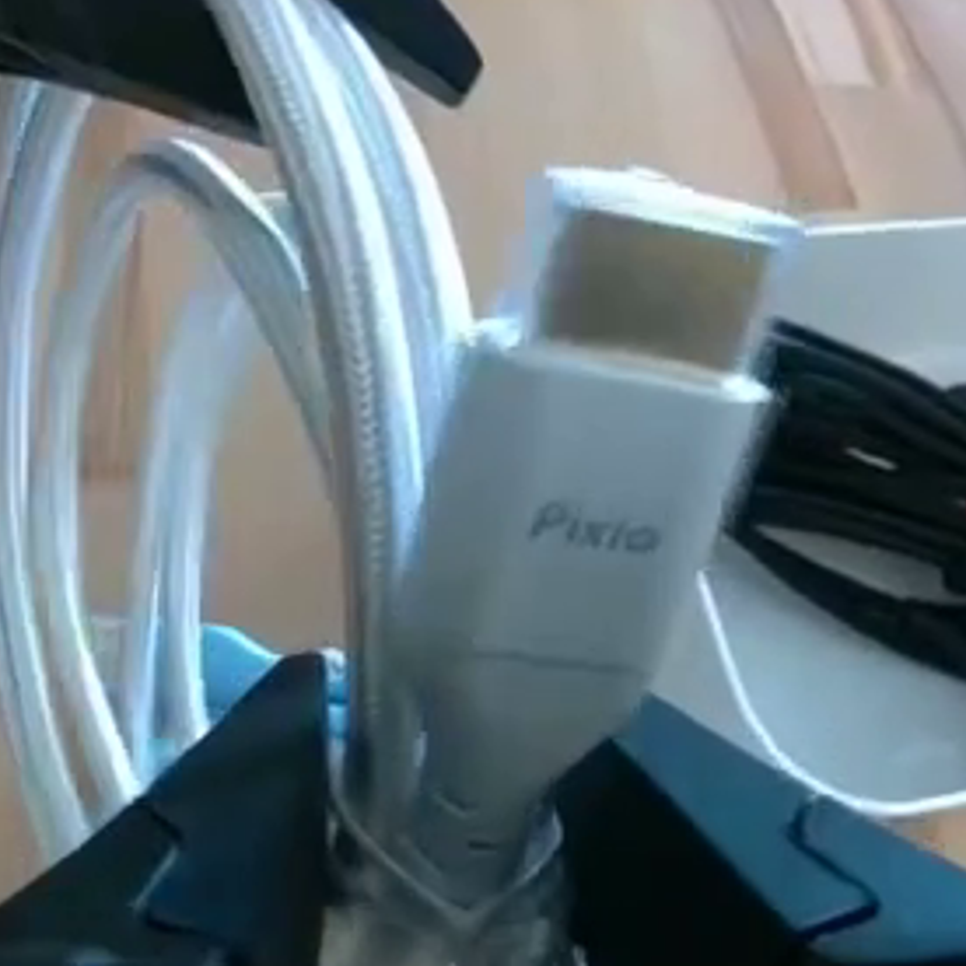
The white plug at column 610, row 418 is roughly 2.0 centimetres across.
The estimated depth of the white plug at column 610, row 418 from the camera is 7.4 centimetres.
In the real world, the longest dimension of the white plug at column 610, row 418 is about 5.2 centimetres.
